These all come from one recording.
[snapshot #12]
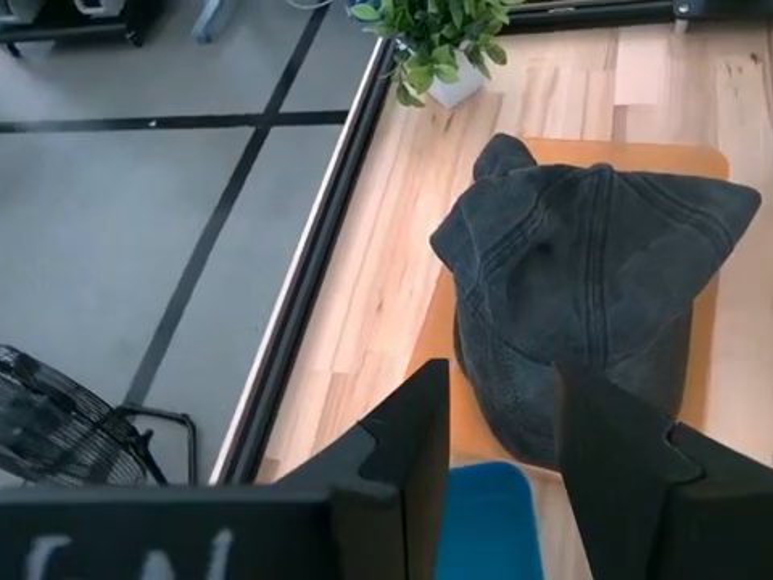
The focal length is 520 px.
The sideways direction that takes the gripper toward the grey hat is right.
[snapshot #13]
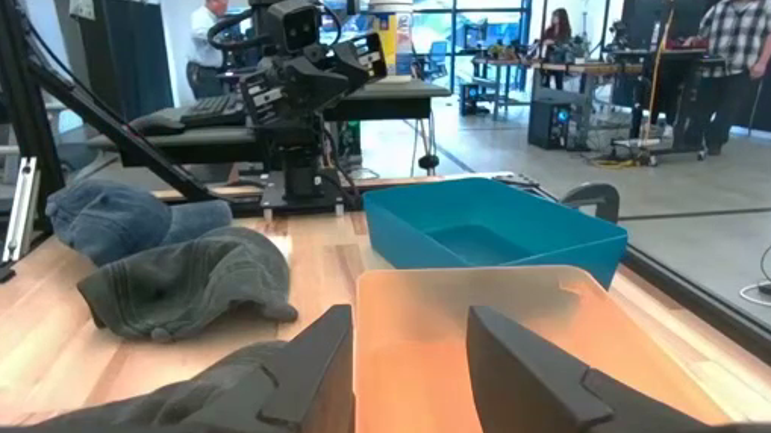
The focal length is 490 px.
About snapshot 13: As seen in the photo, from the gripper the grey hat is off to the left.
